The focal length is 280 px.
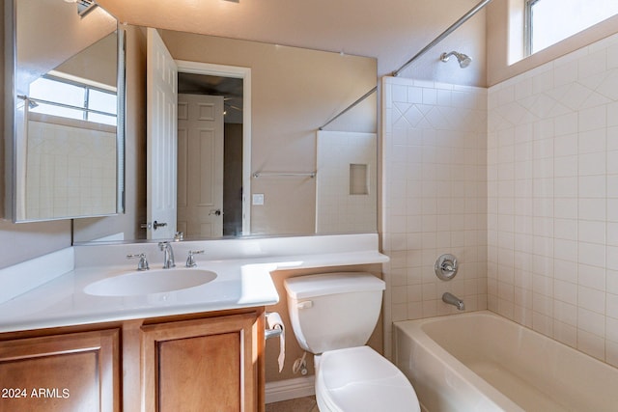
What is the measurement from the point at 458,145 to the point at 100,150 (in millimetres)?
2060

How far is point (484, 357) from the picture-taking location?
1811mm

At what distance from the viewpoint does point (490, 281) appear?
199 cm

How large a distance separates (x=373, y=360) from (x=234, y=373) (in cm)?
69

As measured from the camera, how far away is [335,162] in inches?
70.6

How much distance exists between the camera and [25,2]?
38.6 inches

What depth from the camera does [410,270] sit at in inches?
71.8

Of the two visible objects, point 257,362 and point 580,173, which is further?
point 580,173

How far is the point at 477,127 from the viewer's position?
77.7 inches

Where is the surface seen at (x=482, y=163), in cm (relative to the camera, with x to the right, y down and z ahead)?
(121, -30, 199)

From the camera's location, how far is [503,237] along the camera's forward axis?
1897mm

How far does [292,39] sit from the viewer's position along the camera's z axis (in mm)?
1683

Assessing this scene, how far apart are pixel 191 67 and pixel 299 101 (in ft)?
2.04

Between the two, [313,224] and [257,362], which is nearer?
[257,362]

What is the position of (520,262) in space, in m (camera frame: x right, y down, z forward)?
(1.33, 0.36, 1.79)

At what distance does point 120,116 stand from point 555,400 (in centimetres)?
262

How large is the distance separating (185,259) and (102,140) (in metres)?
0.68

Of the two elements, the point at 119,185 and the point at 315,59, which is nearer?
the point at 119,185

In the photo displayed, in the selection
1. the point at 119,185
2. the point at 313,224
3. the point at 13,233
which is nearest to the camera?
the point at 13,233

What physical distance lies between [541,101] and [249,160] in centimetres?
174

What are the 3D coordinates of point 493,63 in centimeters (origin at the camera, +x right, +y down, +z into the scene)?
(127, -98, 195)

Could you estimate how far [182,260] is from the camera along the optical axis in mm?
1487

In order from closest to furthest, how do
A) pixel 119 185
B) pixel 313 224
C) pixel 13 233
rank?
pixel 13 233 → pixel 119 185 → pixel 313 224
